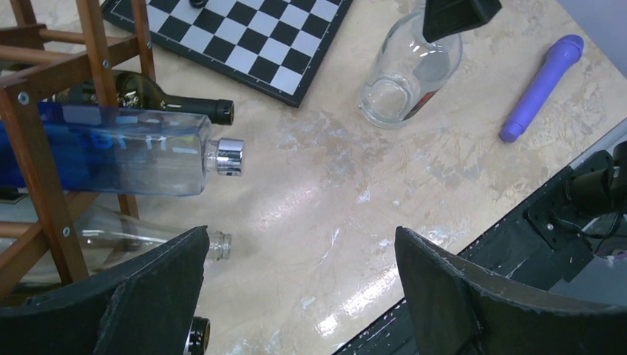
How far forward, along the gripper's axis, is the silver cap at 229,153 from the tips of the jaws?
4.9in

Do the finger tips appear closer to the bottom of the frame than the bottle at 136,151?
yes

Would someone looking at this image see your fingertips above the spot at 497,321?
yes

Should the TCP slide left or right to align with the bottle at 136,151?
left

